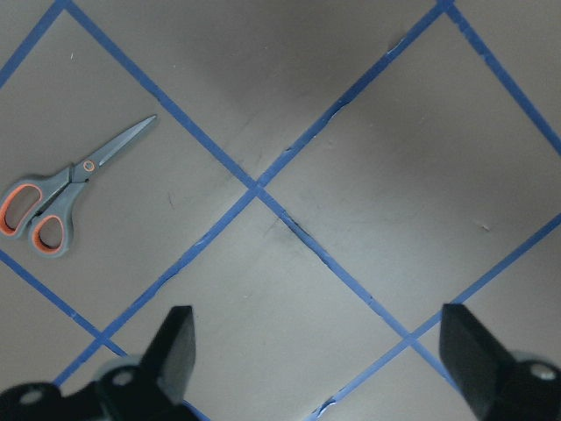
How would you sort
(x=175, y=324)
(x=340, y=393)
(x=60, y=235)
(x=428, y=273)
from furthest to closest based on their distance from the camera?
(x=340, y=393), (x=428, y=273), (x=60, y=235), (x=175, y=324)

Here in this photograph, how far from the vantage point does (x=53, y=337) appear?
0.417m

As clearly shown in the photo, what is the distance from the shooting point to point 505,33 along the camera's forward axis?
0.360 m

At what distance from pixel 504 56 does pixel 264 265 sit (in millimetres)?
297

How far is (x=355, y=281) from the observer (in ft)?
1.357

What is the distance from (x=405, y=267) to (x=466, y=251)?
62 mm

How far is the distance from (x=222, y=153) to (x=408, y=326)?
0.855 ft

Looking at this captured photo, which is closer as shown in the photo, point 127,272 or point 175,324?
point 175,324

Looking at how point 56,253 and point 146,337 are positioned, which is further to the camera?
point 146,337

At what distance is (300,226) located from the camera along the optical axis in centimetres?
39.8

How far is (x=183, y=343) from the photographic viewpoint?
0.123 metres

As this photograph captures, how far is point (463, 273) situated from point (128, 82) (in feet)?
1.213

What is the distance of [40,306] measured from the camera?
0.408 metres

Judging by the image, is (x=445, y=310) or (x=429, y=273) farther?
(x=429, y=273)

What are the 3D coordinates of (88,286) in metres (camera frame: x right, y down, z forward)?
(-0.195, 0.077, 0.404)

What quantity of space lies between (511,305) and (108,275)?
0.414 meters

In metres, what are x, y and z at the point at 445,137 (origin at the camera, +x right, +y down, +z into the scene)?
(0.152, -0.068, 0.382)

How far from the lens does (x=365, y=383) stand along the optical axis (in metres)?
0.440

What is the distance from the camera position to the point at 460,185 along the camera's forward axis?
1.280 feet

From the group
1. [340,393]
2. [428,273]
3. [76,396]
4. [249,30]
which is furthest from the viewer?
[340,393]

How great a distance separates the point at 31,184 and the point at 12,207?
0.106ft

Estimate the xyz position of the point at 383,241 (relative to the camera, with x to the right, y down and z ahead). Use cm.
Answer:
(10.0, 3.2, 40.7)

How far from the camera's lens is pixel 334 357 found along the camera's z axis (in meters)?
0.433
